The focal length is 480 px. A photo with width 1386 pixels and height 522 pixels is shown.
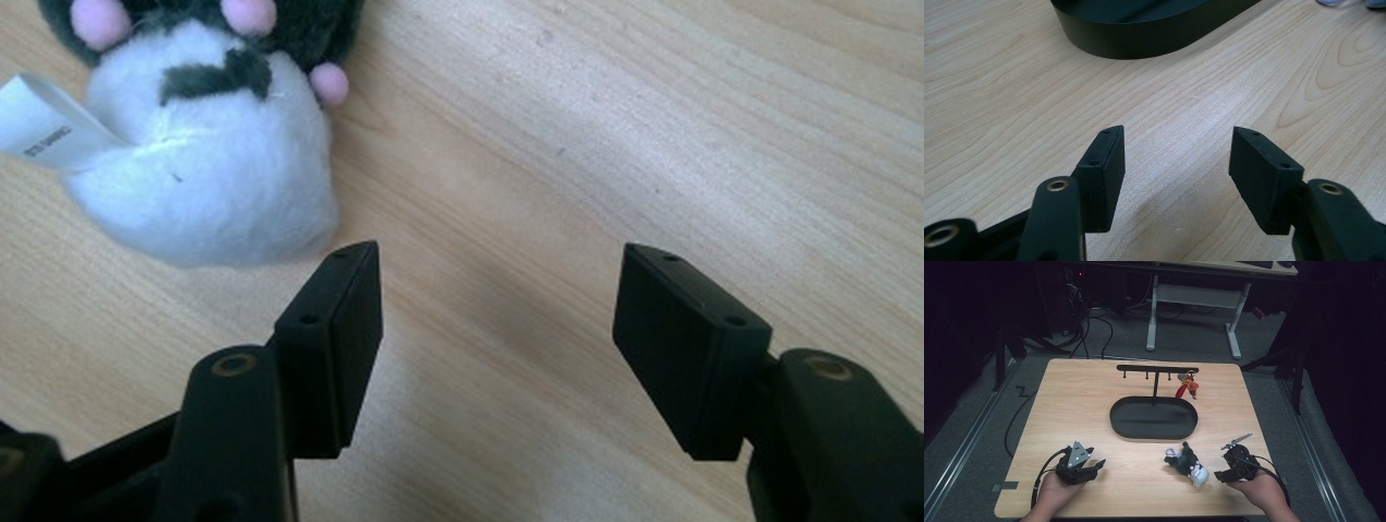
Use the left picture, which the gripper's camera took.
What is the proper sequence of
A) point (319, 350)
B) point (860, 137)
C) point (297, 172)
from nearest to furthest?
point (319, 350) < point (297, 172) < point (860, 137)

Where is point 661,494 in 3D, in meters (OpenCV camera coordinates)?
(0.058, 0.068, 0.137)

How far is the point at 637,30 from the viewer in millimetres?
137

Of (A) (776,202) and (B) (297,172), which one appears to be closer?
(B) (297,172)

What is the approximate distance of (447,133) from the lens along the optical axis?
0.14m

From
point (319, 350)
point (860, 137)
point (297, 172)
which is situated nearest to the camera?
point (319, 350)

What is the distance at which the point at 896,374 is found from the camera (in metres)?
0.14

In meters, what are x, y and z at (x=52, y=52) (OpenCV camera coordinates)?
(-0.120, -0.061, 0.139)

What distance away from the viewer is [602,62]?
0.449ft

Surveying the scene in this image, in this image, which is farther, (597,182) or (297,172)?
(597,182)

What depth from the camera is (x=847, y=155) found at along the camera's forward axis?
0.447ft

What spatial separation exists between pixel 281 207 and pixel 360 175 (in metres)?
0.04

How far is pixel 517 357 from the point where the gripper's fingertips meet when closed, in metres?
0.03

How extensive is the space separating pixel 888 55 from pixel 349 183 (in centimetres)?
16.0

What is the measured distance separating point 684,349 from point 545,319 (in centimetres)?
6.2

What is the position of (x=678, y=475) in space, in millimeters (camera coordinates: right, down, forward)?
(63, 62, 137)

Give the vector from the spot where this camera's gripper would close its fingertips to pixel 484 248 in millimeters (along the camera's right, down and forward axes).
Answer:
(-2, -10, 25)

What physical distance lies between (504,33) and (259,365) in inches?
4.52

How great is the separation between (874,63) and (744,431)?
129 mm

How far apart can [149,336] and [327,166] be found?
0.08 meters

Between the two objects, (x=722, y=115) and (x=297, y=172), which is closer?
(x=297, y=172)

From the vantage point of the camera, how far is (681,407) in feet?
0.26

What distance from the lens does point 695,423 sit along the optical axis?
7.4 cm

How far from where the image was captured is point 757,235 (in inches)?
5.38

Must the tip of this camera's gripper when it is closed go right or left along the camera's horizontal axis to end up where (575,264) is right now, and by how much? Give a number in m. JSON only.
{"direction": "right", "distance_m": 0.024}

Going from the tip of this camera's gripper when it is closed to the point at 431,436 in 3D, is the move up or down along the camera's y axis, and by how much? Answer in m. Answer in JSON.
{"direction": "down", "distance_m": 0.045}

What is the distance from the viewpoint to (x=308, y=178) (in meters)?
0.10
